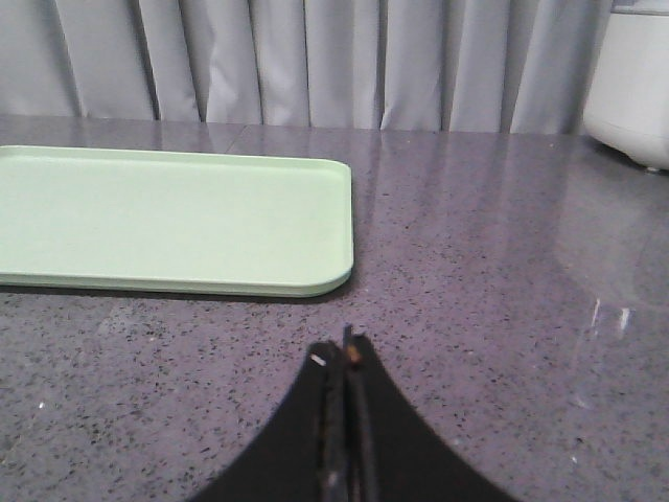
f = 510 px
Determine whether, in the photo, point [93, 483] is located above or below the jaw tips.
below

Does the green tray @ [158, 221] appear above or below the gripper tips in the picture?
above

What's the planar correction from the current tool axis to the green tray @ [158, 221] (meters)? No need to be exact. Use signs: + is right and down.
(-0.14, 0.06)

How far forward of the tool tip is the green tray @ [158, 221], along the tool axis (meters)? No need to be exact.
0.28

